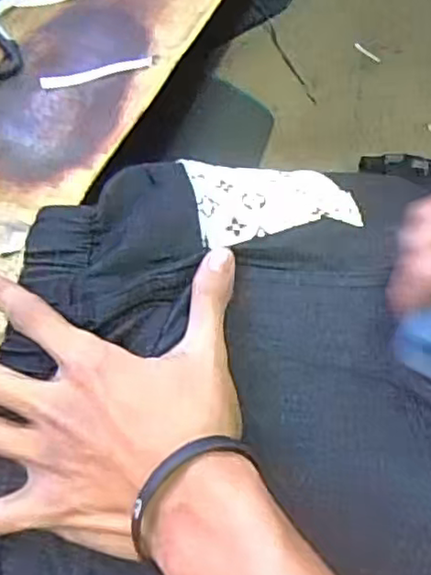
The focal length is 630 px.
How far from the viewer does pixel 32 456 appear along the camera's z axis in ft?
1.059

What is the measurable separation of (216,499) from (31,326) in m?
0.133

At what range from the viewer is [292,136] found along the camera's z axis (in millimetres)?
1373

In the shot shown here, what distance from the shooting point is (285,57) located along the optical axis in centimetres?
144.9

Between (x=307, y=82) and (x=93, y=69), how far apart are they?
3.435 feet

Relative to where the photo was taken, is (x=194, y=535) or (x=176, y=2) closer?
(x=194, y=535)

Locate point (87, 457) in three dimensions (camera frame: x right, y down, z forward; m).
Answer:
(-0.059, 0.076, 0.313)

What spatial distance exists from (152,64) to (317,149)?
3.126 feet

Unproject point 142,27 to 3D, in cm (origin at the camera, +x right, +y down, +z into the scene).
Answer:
(-6.1, -21.6, 49.6)

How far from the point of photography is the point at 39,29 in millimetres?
495

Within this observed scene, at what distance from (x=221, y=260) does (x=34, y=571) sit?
0.178 metres

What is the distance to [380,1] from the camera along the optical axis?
1.531 metres

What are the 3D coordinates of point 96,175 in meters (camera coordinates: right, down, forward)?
(-0.084, -0.080, 0.439)

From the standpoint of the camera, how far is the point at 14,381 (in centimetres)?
33.0

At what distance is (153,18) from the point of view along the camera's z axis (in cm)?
49.9

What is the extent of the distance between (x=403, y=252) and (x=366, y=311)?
0.183ft

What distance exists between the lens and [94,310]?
363mm

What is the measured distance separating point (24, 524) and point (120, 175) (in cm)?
20.6

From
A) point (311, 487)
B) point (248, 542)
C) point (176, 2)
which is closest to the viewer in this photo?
point (248, 542)

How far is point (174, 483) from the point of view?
0.293 m

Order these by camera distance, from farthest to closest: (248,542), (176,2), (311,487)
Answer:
1. (176,2)
2. (311,487)
3. (248,542)
